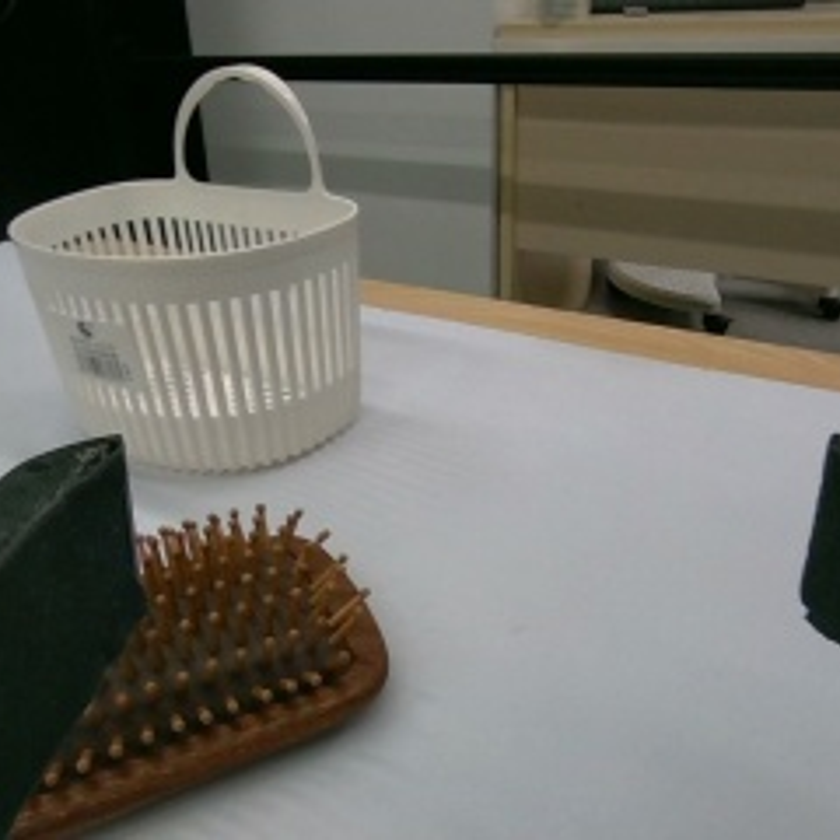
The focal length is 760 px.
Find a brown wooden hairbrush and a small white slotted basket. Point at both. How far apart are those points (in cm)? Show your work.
Brown wooden hairbrush: at (250, 670), depth ≈ 20.6 cm
Small white slotted basket: at (190, 278), depth ≈ 28.3 cm
Offset across the image ≈ 12.6 cm
Depth offset = 28.3 − 20.6 = 7.7 cm
Straight-line distance = √(offset across the image² + depth offset²) = √(12.6² + 7.7²) = 14.8 cm
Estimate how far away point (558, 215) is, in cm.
150.4
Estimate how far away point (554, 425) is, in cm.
36.0
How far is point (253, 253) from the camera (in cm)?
28.5
